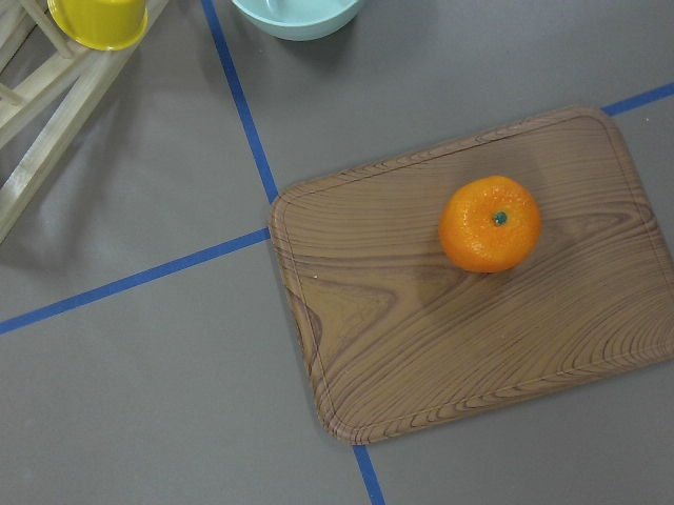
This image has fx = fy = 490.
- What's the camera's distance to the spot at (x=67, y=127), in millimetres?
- Estimated at 421 mm.
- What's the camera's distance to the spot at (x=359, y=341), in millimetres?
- Estimated at 385 mm.
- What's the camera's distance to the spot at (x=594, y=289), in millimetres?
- Estimated at 375 mm.
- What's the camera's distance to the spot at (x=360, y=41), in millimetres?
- Estimated at 441 mm.
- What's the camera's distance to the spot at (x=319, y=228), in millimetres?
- Estimated at 402 mm.
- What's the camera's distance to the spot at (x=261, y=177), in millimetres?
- Estimated at 422 mm.
